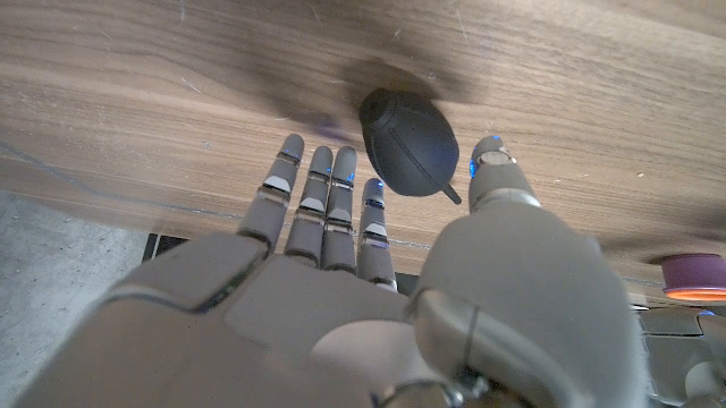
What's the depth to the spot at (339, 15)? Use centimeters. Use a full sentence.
The spot at (339, 15) lies at roughly 12.2 centimeters from the camera.
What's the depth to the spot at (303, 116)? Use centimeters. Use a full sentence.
The spot at (303, 116) lies at roughly 18.7 centimeters from the camera.
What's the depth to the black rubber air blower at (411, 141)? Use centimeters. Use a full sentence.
The black rubber air blower at (411, 141) lies at roughly 13.4 centimeters from the camera.
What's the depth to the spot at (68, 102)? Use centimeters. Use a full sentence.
The spot at (68, 102) lies at roughly 20.8 centimeters from the camera.
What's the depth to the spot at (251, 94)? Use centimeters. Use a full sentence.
The spot at (251, 94) lies at roughly 17.5 centimeters from the camera.
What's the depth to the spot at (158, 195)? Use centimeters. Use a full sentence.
The spot at (158, 195) lies at roughly 37.7 centimeters from the camera.
